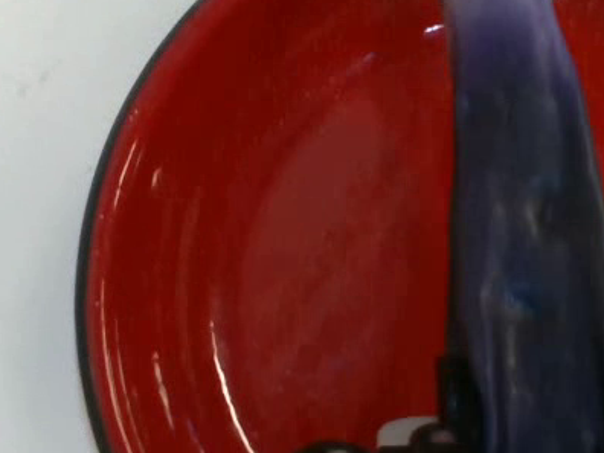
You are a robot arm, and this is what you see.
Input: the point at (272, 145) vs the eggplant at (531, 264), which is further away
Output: the point at (272, 145)
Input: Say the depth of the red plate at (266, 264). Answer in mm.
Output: 266 mm
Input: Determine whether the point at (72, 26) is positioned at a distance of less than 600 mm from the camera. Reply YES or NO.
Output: YES
